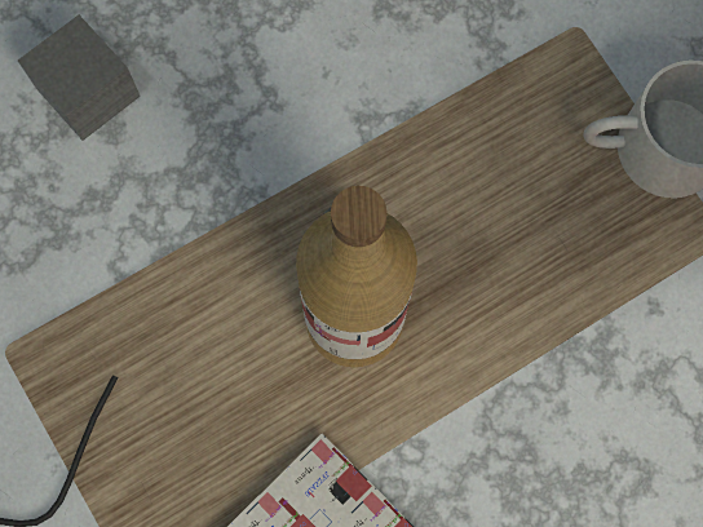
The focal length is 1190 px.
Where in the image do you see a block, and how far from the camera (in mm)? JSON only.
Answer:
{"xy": [80, 76], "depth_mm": 915}

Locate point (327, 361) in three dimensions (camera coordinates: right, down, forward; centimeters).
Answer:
(-1.8, 7.5, 92.1)

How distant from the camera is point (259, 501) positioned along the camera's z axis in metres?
0.880

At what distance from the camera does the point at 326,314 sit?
741 millimetres

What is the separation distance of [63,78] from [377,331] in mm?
326

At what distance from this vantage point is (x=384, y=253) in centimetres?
69.9

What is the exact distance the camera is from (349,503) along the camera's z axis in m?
0.880

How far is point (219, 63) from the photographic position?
98.1 centimetres

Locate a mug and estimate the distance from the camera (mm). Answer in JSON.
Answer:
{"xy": [684, 125], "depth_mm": 964}

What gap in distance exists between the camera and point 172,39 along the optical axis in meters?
0.986

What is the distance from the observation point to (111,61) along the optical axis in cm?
91.8

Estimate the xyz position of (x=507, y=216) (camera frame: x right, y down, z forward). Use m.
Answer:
(0.125, -0.038, 0.949)

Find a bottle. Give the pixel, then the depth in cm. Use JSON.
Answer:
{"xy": [356, 279], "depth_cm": 70.3}

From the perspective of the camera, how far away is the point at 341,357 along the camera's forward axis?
87.9 centimetres

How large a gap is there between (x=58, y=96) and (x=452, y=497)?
1.394ft
